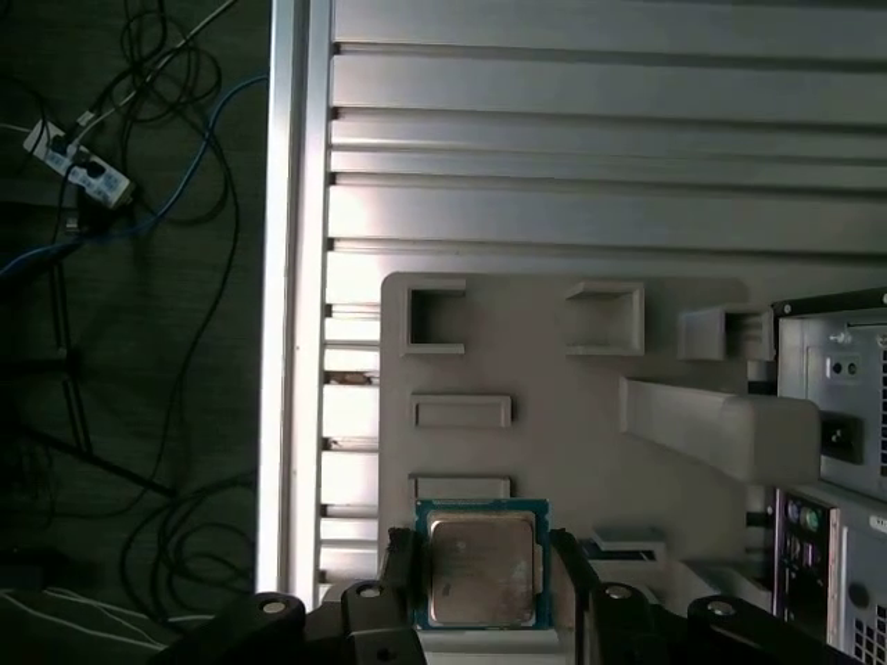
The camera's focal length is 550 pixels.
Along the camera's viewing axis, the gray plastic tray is 32cm out.
